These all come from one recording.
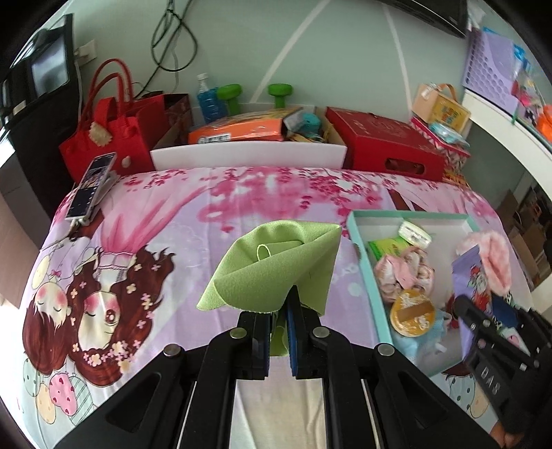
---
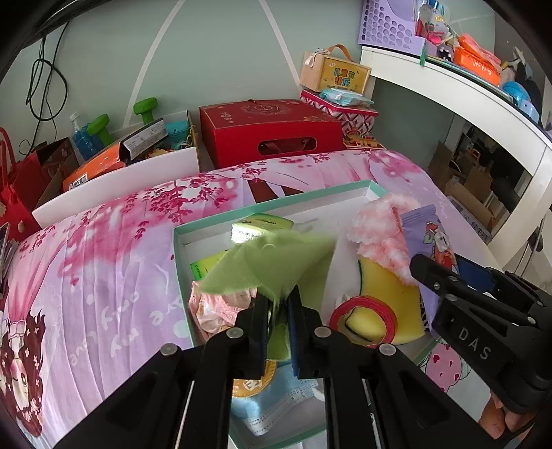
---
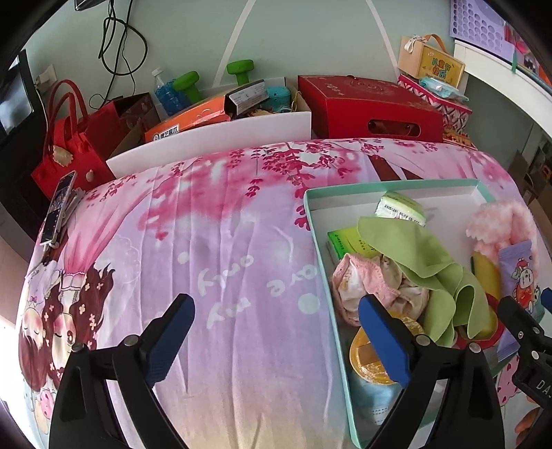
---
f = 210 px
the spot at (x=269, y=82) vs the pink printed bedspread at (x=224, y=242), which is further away The spot at (x=269, y=82)
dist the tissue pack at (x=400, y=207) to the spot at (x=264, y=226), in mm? About 136 mm
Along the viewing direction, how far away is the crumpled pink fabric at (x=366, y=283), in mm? About 135 mm
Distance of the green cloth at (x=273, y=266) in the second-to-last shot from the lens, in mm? About 96 mm
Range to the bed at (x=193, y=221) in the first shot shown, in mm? About 287 mm
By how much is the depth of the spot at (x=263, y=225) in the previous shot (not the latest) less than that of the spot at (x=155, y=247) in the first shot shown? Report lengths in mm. 55 mm
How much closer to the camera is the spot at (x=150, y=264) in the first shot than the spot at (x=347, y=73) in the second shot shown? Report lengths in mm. 263 mm
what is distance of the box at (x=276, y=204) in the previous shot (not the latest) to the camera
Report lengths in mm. About 260 mm
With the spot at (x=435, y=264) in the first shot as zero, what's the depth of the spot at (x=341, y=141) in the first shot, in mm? About 160 mm
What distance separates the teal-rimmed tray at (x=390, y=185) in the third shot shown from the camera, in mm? About 210 mm
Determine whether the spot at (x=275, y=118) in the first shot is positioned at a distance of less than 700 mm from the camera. Yes
